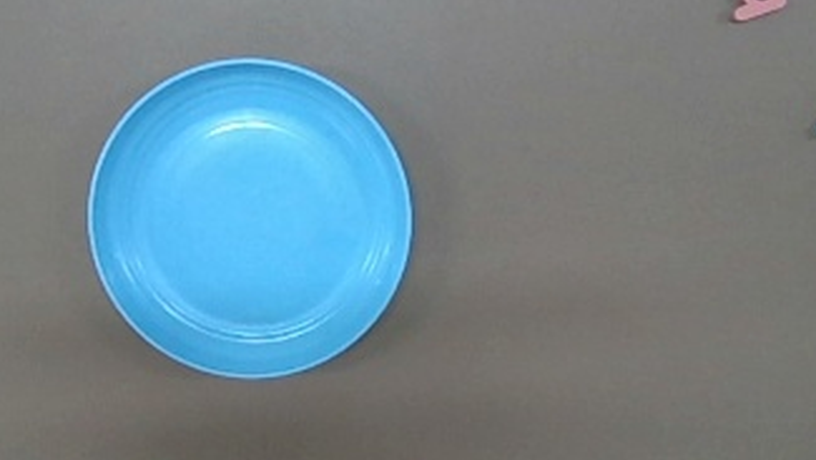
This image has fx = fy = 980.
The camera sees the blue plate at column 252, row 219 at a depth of 24.1 in.
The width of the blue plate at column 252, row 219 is 7.8 in.
